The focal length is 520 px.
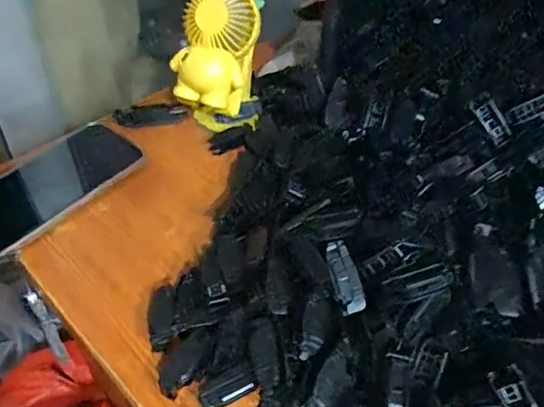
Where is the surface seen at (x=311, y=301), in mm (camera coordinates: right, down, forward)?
(26, 66, 354)

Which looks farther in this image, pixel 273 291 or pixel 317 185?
pixel 317 185

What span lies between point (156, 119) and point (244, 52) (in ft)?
0.418

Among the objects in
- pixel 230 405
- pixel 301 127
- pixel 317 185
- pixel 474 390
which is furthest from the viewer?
pixel 301 127

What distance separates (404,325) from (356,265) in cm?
4.9

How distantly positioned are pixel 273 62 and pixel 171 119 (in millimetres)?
136

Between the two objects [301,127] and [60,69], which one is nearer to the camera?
[301,127]

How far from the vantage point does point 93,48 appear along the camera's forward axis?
32.94 inches

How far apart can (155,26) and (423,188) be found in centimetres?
63.5

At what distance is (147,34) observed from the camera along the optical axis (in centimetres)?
88.2

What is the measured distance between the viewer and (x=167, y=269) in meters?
0.422

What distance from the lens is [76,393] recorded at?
2.695ft

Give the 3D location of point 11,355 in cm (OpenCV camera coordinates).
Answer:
(-47.9, 28.1, 93.9)

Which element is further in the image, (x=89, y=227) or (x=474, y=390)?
(x=89, y=227)

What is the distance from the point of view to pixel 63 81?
90.3cm

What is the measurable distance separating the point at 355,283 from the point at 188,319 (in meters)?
0.122

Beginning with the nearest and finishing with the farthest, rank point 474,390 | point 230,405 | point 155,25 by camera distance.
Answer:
point 474,390 → point 230,405 → point 155,25

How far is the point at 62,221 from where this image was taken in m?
0.445

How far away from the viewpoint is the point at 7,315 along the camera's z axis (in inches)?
36.90

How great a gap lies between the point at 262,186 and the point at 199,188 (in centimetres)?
6.9

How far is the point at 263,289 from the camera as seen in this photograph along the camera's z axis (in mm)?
371

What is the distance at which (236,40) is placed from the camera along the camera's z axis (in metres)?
0.469

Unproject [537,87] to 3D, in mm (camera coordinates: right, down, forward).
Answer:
(239, -105, 486)
